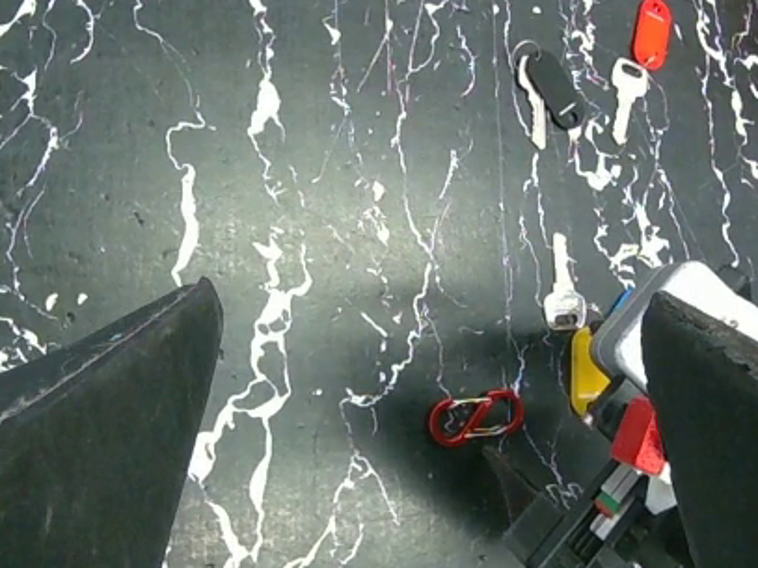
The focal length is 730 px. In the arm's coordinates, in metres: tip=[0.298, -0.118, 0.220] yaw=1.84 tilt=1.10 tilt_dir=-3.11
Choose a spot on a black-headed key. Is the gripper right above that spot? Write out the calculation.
Black-headed key: at (552, 90)
Where the gripper would land: (253, 318)
Error right in the picture ~ 0.158 m
Error up in the picture ~ 0.130 m
Picture right, in the arm's axes = (cos(yaw), sin(yaw)) = (cos(1.84), sin(1.84)) = (-0.266, 0.964)
Picture up, in the arm's axes = (-sin(yaw), cos(yaw)) = (-0.964, -0.266)
Move = error right * picture right + error up * picture up = 0.158 * (-0.266, 0.964) + 0.130 * (-0.964, -0.266) = (-0.167, 0.118) m
Goal = tip + move = (0.298, -0.118) + (-0.167, 0.118) = (0.131, 0.000) m
Distance to move = sqrt((-0.167)**2 + 0.118**2) = 0.204 m
Lined up (within 0.02 m)? 0.204 >= 0.02, so no
